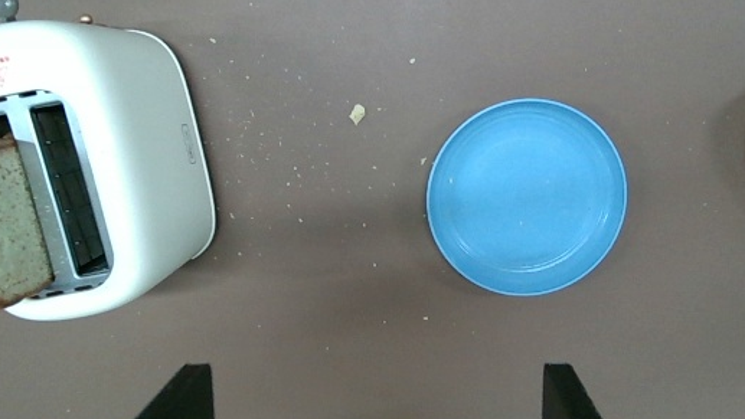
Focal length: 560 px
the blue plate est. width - 20cm
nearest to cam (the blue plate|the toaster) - The toaster
